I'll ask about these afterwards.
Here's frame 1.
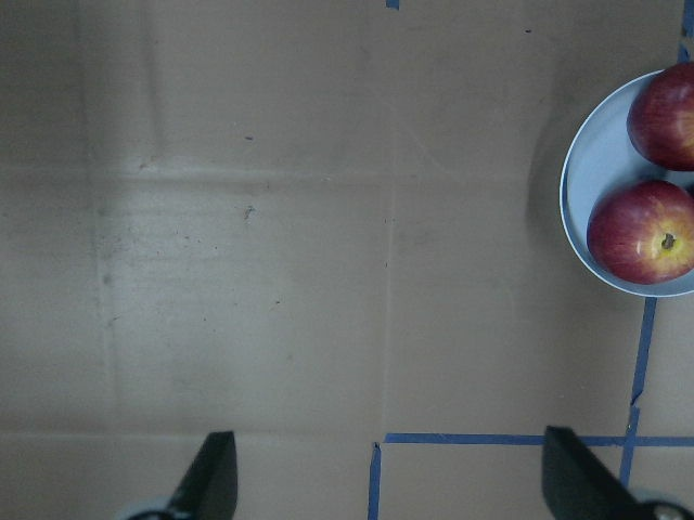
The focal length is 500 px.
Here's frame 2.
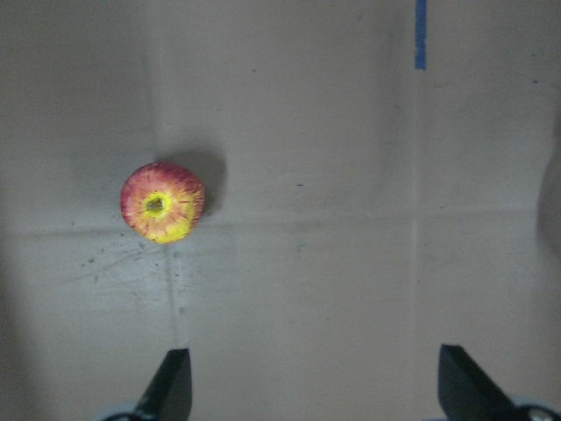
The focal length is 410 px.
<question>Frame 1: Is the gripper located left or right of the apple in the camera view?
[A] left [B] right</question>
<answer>A</answer>
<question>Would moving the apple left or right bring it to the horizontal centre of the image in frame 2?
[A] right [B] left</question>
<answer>A</answer>
